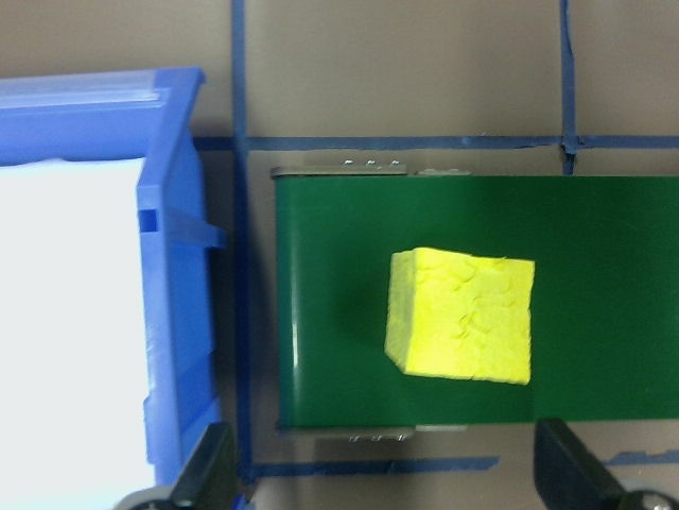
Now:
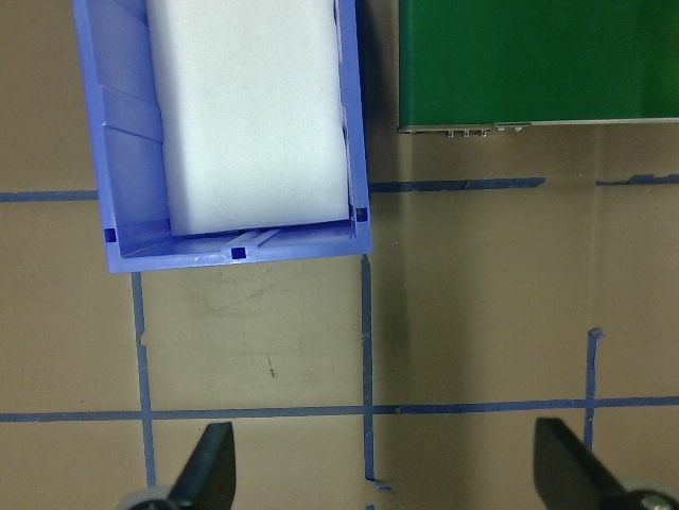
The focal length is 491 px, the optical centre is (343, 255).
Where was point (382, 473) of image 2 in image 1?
out of view
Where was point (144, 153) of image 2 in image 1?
out of view
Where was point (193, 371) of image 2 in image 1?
out of view
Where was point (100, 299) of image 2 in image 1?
out of view
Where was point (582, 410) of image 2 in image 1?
out of view
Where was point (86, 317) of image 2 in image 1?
out of view
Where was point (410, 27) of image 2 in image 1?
[290, 288]
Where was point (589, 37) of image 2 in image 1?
[545, 306]
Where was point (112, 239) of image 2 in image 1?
out of view
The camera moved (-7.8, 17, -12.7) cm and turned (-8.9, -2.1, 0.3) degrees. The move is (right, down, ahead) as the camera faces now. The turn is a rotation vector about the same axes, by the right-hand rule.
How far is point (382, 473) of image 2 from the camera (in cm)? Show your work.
Match in image 1: out of view, so can't triangulate
Depth ≈ 55.4 cm
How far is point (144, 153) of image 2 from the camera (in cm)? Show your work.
Match in image 1: out of view, so can't triangulate
Depth ≈ 43.4 cm
